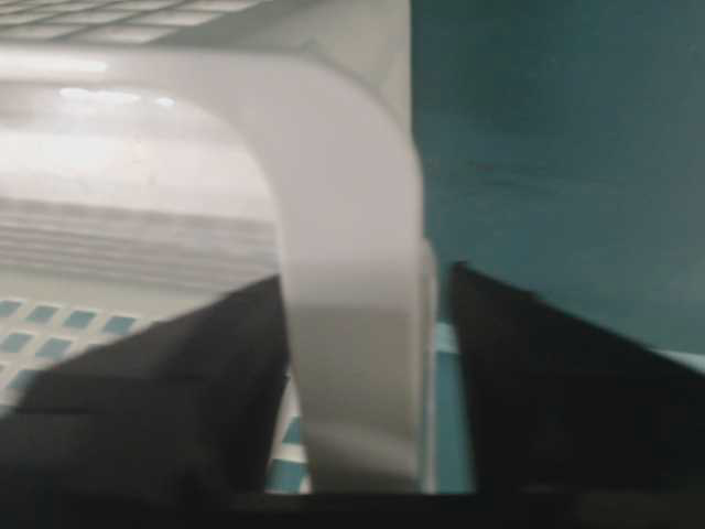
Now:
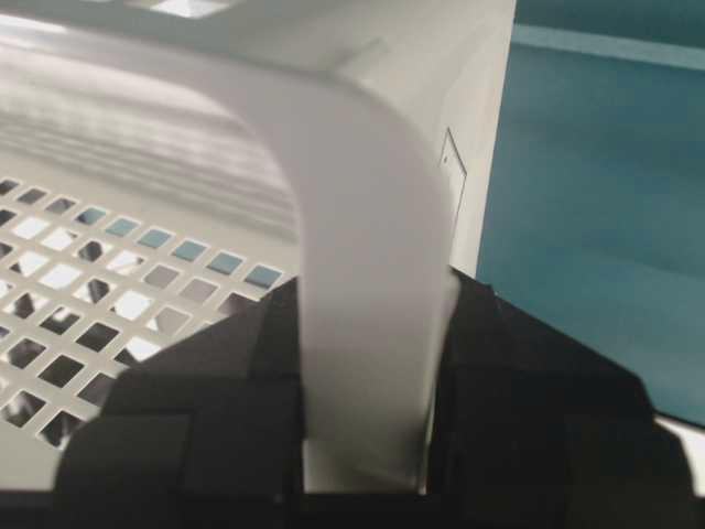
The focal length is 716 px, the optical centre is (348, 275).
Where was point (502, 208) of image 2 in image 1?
out of view
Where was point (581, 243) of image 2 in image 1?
out of view
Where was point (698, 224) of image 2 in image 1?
out of view
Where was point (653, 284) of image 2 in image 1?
out of view
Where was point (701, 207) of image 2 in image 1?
out of view
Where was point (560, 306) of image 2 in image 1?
out of view
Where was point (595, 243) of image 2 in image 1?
out of view
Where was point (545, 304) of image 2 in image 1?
out of view
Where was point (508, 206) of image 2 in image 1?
out of view
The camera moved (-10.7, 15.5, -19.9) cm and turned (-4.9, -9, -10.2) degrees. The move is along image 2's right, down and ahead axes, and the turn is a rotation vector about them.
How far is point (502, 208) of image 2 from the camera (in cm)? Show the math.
Match in image 1: out of view, so can't triangulate
Depth by eye ≈ 55.3 cm
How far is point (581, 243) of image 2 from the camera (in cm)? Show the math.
Match in image 1: out of view, so can't triangulate
Depth by eye ≈ 53.5 cm
